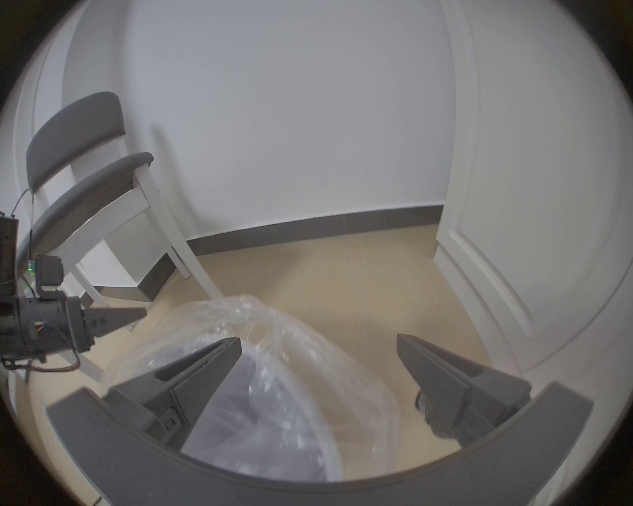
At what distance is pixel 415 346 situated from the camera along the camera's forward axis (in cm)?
7.5

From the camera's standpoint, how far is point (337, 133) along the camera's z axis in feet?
1.468

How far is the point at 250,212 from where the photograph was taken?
2.000ft

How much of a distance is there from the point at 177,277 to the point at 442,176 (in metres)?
1.155

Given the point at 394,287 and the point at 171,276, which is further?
the point at 171,276

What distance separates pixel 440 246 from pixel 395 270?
0.153m

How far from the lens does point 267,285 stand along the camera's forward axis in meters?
0.519

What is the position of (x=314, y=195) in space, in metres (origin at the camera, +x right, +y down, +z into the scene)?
(-0.009, -0.201, 0.575)

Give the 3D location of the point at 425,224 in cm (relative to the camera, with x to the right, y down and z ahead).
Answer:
(45.1, -12.0, 63.5)

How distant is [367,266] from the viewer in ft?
1.714

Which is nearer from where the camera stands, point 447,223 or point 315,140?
point 447,223

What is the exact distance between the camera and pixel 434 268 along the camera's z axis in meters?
0.462

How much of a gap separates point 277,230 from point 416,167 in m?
0.560

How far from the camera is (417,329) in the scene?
13.24 inches

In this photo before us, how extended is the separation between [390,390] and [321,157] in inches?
24.53

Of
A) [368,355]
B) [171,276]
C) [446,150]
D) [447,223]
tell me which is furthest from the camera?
[171,276]

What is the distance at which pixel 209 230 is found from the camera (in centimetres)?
65.2

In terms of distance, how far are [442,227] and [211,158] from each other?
2.438ft

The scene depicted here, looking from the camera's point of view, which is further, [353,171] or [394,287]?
[353,171]

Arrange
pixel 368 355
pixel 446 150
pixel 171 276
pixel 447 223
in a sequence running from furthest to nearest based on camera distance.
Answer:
pixel 171 276 → pixel 446 150 → pixel 447 223 → pixel 368 355

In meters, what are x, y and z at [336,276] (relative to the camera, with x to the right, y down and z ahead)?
(0.058, 0.069, 0.510)

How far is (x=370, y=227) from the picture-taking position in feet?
2.118

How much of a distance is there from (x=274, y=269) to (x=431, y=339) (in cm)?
49.6
